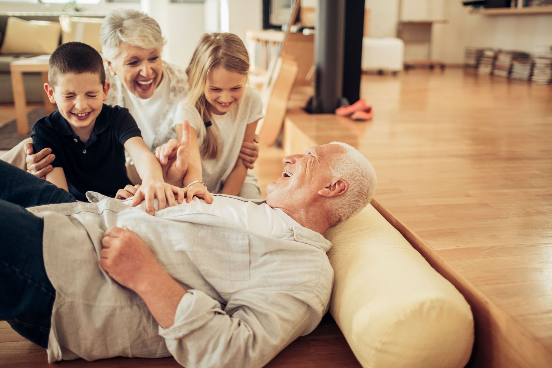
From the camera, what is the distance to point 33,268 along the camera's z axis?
96 cm

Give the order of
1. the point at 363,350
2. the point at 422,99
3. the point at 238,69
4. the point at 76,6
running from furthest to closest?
the point at 76,6 > the point at 422,99 > the point at 238,69 > the point at 363,350

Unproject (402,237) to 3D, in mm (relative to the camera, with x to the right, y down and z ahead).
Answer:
(384, 162, 1298)

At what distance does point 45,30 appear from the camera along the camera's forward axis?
5.37 metres

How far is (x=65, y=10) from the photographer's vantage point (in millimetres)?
6438

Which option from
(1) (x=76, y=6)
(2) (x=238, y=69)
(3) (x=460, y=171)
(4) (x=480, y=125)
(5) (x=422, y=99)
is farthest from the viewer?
(1) (x=76, y=6)

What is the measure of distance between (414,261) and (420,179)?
0.84m

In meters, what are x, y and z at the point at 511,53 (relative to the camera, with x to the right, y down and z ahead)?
(3.27, -1.81, 5.95)

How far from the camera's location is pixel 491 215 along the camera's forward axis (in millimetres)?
1442

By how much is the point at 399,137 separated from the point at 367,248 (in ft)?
5.25

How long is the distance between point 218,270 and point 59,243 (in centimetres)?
37

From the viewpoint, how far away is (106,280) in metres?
1.01

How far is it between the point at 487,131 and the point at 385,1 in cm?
590

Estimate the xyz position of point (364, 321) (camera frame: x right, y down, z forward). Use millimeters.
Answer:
(199, 310, 966)

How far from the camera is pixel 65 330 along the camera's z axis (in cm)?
99

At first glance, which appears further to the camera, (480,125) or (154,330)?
(480,125)

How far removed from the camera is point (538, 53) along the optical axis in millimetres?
5344

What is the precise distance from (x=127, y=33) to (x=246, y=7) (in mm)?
5822

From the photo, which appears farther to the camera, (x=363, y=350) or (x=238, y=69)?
(x=238, y=69)

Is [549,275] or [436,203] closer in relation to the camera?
[549,275]

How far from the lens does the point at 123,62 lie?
1.58m

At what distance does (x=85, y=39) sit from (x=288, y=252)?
202 inches

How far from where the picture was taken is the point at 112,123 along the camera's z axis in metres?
1.50
